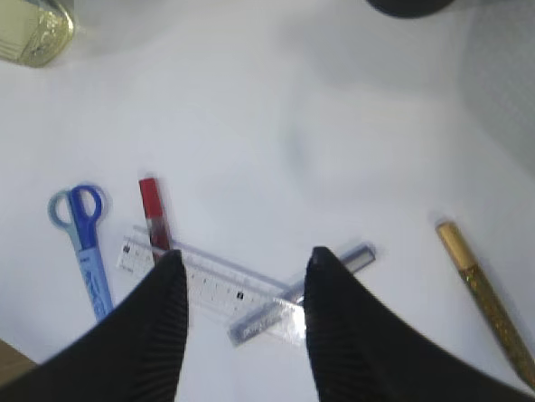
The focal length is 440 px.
1. lateral offset of the scissors seen at (79,227) from the gripper fingers? A rough figure will do.
I'd say 134 mm left.
2. Would the hand remain short of the gold pen seen at (518,354) following a 90 mm forward move along its axis? Yes or no?
Yes.
3. In which lateral direction, left or right, does the gold pen seen at (518,354) sit relative to the gripper?
I'm going with right.
4. i need the depth for the scissors seen at (79,227)
A rough figure will do.
It's 377 mm away.
